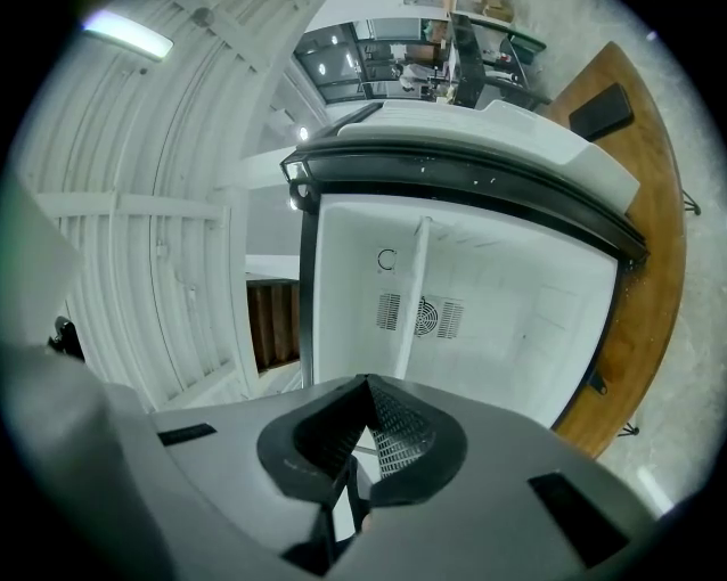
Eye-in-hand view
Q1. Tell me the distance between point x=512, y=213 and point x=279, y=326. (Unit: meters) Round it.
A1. Just about 2.47m.

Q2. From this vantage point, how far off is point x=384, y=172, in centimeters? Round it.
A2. I'd estimate 12cm.

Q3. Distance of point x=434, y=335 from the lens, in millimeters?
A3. 378mm or so.

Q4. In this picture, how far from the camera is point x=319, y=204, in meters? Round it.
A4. The camera is 0.17m from point x=319, y=204.

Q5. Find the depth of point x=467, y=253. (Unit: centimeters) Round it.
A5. About 33cm.

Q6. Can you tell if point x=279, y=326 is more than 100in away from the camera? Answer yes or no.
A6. No.

